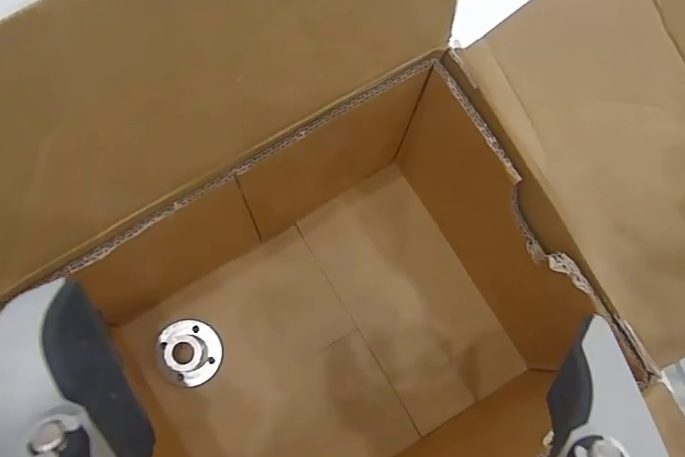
### For my lab report, what is the width of the small round metal fitting at (191, 353)? Use mm. No need to be exact.
About 51 mm.

### How far would I have to move to get from the small round metal fitting at (191, 353) to the open cardboard box at (164, 43) in a straight line? Use mm. No need to be exact.
272 mm

### closer to camera: the open cardboard box at (164, 43) or the small round metal fitting at (191, 353)?
It's the open cardboard box.

